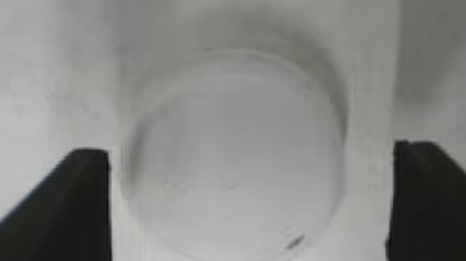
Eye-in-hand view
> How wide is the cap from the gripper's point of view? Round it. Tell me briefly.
Around 4cm across.
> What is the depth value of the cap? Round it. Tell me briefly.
13cm, roughly.
